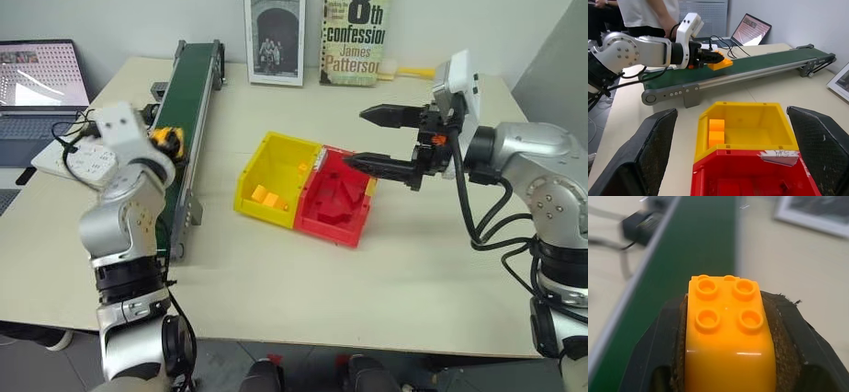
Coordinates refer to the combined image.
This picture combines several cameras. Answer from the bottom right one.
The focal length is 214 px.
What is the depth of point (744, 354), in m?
0.070
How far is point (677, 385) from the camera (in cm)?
6.2
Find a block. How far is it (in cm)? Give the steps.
Position in the image: (729, 339)
Edges: (686, 341), (772, 341)
Apparent size = 772 - 686 = 86 px
True size ≈ 3.0 cm
Depth = focal length × true size / apparent size = 214 × 3.0 / 86 = 7.5 cm
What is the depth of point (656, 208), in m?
0.416
